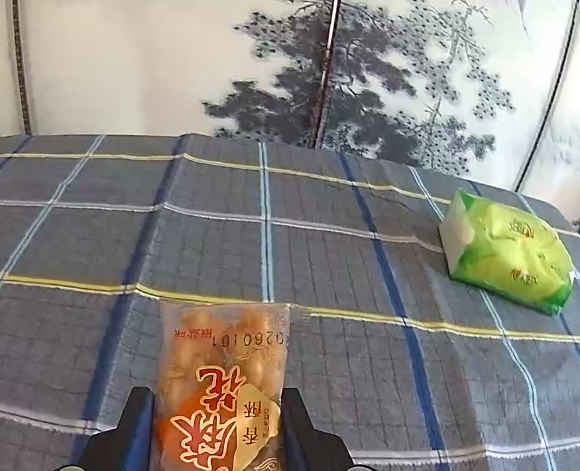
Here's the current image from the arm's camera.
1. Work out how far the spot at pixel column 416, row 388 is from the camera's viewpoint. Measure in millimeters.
253
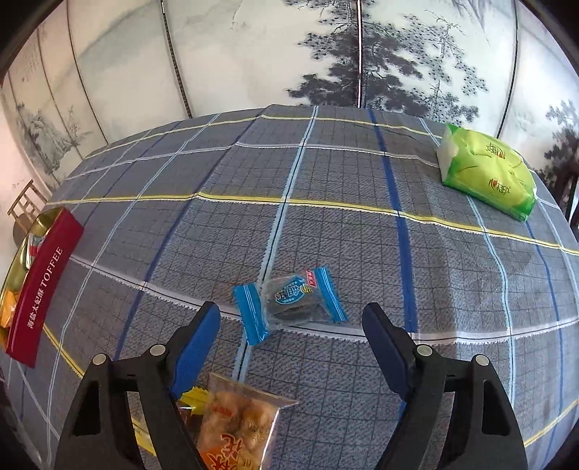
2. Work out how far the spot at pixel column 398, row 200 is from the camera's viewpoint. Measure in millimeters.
196
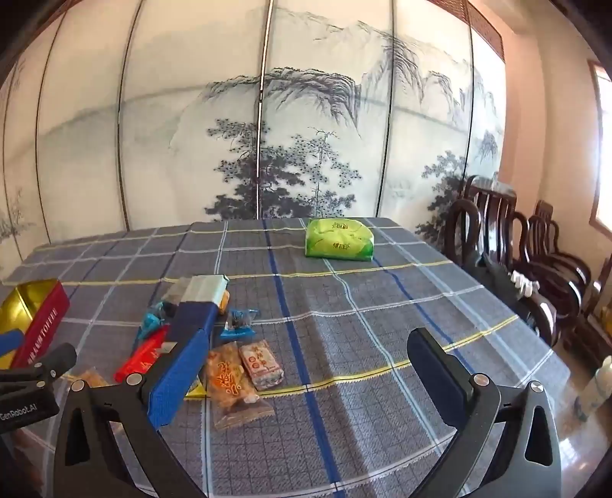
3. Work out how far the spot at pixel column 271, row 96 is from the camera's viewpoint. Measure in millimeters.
603
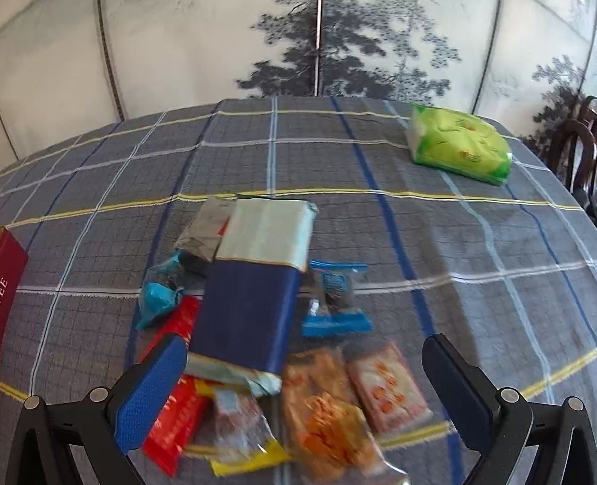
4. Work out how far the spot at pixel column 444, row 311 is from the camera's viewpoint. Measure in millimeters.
180
